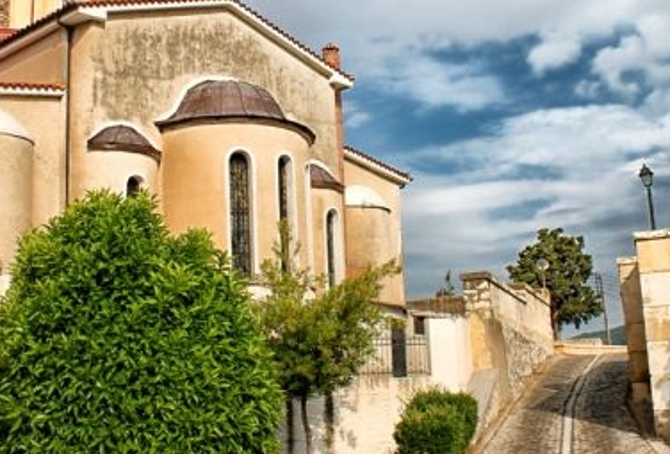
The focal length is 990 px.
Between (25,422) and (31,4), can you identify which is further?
(31,4)

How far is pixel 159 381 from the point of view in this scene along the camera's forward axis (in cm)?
958

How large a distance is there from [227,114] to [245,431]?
13880mm

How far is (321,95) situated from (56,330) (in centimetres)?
1918

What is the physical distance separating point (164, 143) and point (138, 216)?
43.2ft

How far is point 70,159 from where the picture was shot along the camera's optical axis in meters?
22.1

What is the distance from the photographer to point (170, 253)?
33.7 ft

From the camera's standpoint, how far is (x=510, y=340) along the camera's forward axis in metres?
28.5

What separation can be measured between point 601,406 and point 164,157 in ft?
39.6

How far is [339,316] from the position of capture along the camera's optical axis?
18.6 meters

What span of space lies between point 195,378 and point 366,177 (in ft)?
68.3

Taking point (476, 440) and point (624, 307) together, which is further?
point (624, 307)

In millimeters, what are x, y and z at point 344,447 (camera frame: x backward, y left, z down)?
(-20324, -180, 4447)

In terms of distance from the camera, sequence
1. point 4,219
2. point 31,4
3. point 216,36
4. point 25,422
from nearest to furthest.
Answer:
point 25,422
point 4,219
point 216,36
point 31,4

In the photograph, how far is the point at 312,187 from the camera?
2622cm

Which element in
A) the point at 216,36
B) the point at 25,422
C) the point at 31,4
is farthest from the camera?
the point at 31,4

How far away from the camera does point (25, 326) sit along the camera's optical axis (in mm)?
9682

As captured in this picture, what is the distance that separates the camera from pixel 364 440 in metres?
20.6

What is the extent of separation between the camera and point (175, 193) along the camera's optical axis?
75.5 feet

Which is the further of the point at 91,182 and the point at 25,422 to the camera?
the point at 91,182

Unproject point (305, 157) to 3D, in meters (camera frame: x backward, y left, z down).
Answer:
(-24.25, 0.73, -1.71)

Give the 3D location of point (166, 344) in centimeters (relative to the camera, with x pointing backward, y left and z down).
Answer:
(-969, 165, 115)

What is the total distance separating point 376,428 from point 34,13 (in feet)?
56.4
